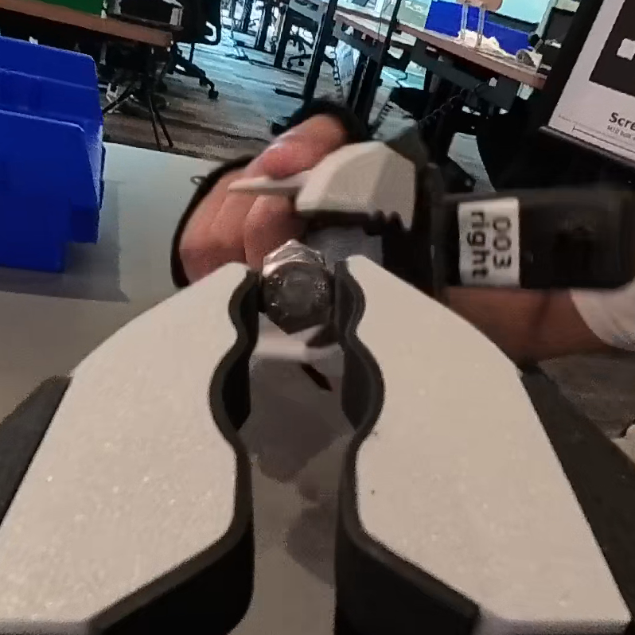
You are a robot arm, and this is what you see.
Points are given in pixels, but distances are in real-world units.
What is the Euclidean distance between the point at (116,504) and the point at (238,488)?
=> about 0.6 inches
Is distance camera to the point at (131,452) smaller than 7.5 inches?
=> yes
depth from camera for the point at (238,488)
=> about 3.0 inches
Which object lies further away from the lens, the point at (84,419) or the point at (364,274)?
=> the point at (364,274)
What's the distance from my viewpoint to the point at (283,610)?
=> about 9.7 inches
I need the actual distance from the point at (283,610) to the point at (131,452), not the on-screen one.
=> about 7.5 inches
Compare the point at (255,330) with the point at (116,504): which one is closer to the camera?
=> the point at (116,504)
